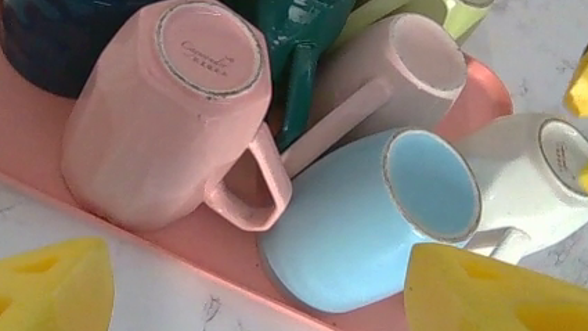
In a mirror-image copy of this picture, where would the light blue mug @ (393, 191) be relative to the handle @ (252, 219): left or right?
left
For someone opposite the camera, to bring the pale pink ceramic mug @ (172, 103) closer to the light blue mug @ (393, 191), should I say move it to your left or right?
left
In top-left-origin pixel coordinates, would checking whether the y of the pale pink ceramic mug @ (172, 103) exceeds the y of the handle return true?
no
